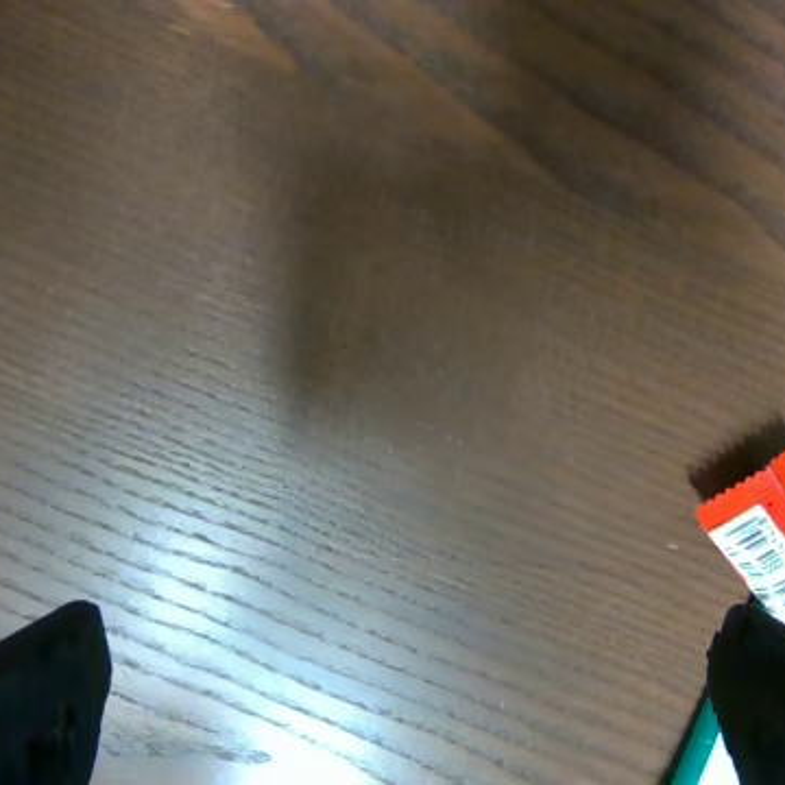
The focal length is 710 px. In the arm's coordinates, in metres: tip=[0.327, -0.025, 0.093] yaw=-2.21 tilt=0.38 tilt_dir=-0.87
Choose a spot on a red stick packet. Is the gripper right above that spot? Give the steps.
Red stick packet: pixel (770, 522)
Where the gripper would land: (369, 485)
Offset right in the image ≈ 0.108 m
Offset up in the image ≈ -0.007 m
Image right, in the arm's axes = (cos(yaw), sin(yaw)) = (cos(-2.21), sin(-2.21)) = (-0.597, -0.803)
Image up, in the arm's axes = (-sin(yaw), cos(yaw)) = (0.803, -0.597)
Move = offset right × image right + offset up × image up = 0.108 × (-0.597, -0.803) + (-0.007) × (0.803, -0.597) = (-0.070, -0.083) m
New position = tip + move = (0.327, -0.025) + (-0.070, -0.083) = (0.257, -0.108) m
Length of the move = √((-0.070)² + (-0.083)²) = 0.109 m
Lined up (within 0.02 m)? 0.109 ≥ 0.02, so no
